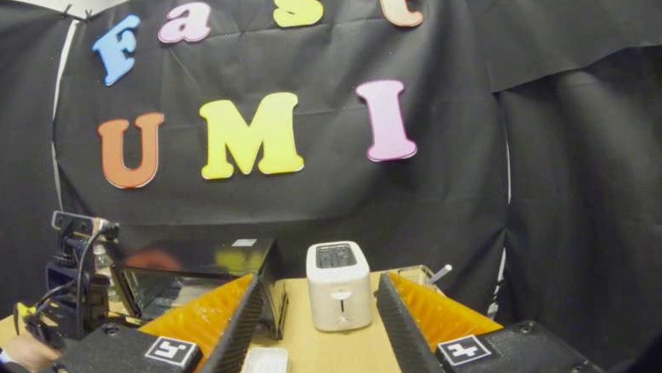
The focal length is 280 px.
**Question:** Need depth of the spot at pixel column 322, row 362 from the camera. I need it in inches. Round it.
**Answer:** 16 inches

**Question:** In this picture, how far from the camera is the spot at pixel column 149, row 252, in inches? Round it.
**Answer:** 20 inches

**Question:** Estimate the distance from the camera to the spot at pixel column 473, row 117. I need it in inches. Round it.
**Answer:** 33 inches

